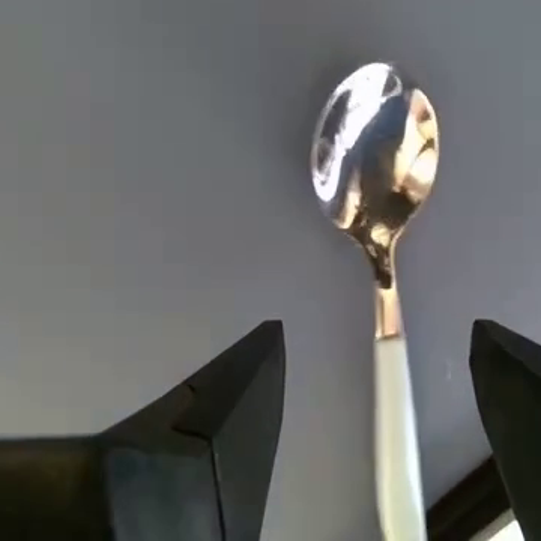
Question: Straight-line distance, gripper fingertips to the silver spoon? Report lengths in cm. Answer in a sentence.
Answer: I estimate 5.2 centimetres.

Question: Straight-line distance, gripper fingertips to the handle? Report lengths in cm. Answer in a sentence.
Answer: I estimate 5.6 centimetres.

